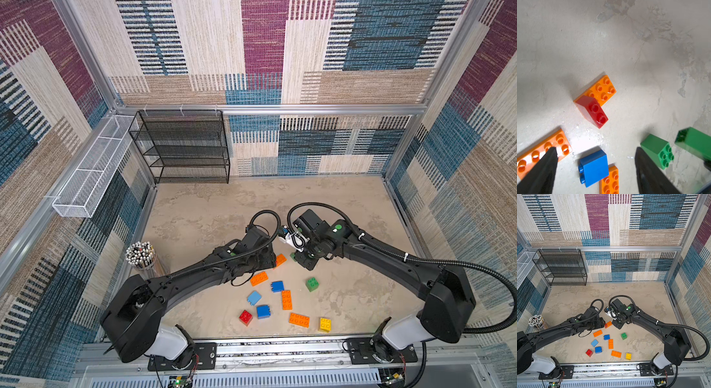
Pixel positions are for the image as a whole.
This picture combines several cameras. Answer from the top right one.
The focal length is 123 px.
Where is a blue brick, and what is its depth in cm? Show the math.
Location: (593, 167)
Endpoints: (579, 175), (607, 162)
Apparent size = sqrt((607 - 579)^2 + (175 - 162)^2) = 31 px
True size: about 4.3 cm
Distance = focal length * true size / apparent size = 123 * 4.3 / 31 = 17.1 cm
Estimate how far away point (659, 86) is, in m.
0.25
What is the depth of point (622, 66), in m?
0.21
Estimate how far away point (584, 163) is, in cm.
16.9
